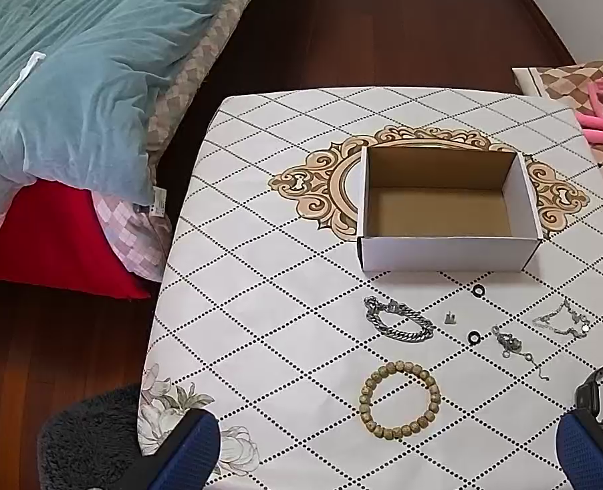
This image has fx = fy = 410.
Which has more distance from the camera: pixel 331,226 or pixel 343,325?

pixel 331,226

If I'm looking through this camera, how far away is pixel 418,371 in cm? Just the number.

36

Estimate depth: pixel 549,400. (Unit: cm) Just the number.

33

How far back from the lens is pixel 469,383 in cm? Just the number.

35

How far is it from pixel 418,371 over to pixel 382,302 in cm? Just the number.

8

What is the depth value of pixel 186,288 in cm? Just the number.

46

What's the z-distance of pixel 382,302 from the camera in cm? Just the number.

41

Estimate how far pixel 186,288 lies from pixel 549,400 in the physical scene. (Unit: cm) Just the number.

41

